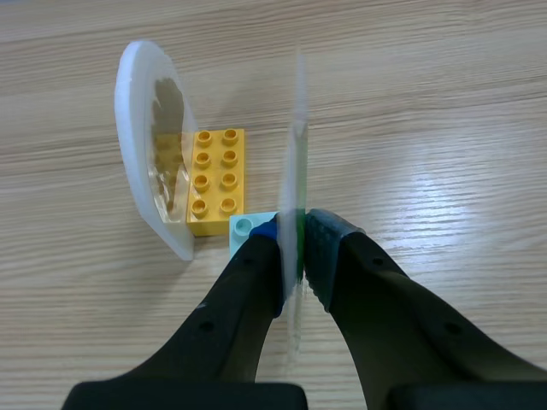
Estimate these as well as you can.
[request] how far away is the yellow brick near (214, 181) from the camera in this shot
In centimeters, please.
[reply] 19.3 centimeters
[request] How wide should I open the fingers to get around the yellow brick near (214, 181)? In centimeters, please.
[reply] 3.0 centimeters
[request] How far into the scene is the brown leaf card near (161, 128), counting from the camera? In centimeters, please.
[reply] 14.8 centimeters
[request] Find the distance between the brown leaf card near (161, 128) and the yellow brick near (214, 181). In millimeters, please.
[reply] 52 millimeters
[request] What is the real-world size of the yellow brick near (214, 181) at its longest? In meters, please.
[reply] 0.067 meters
